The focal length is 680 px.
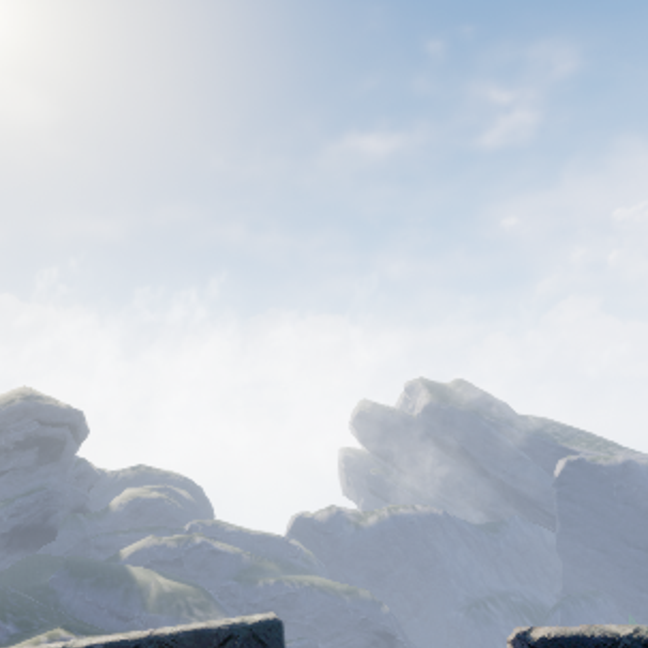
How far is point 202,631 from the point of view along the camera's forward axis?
3.22 m

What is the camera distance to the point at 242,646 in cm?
327

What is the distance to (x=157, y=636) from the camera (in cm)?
315

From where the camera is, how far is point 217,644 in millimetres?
3226
